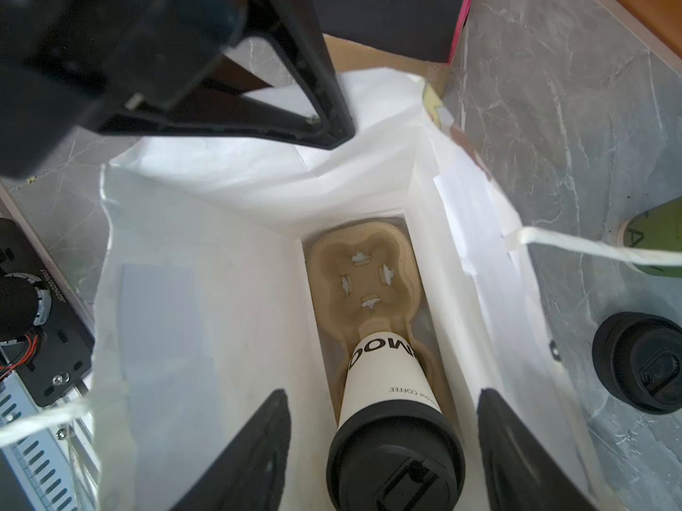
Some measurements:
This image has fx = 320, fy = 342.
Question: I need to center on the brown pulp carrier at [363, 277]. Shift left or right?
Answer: left

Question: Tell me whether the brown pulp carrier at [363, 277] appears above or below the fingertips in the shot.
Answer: above

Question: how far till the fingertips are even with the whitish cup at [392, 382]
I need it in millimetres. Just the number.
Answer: 90

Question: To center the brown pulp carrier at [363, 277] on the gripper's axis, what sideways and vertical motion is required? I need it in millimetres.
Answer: 25 to the left / 113 down

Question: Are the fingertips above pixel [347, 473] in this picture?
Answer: yes

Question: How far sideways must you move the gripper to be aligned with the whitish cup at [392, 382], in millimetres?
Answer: 4 to the right

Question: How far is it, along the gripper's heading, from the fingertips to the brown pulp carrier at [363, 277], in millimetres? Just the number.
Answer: 223

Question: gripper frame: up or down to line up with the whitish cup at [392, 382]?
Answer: down

